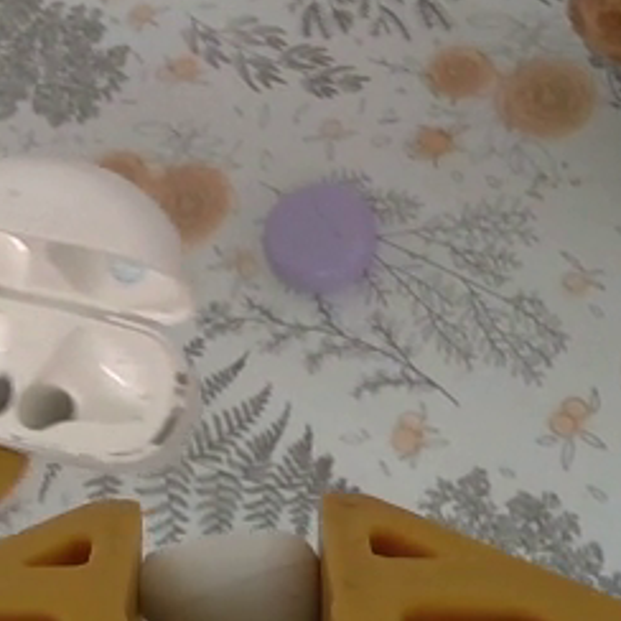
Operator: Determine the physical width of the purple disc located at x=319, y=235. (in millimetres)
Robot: 50 mm
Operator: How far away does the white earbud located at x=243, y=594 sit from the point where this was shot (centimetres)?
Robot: 8.4 cm
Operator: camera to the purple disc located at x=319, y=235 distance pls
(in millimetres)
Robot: 433 mm
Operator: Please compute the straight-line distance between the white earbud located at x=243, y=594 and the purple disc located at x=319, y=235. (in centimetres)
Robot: 35.2 cm
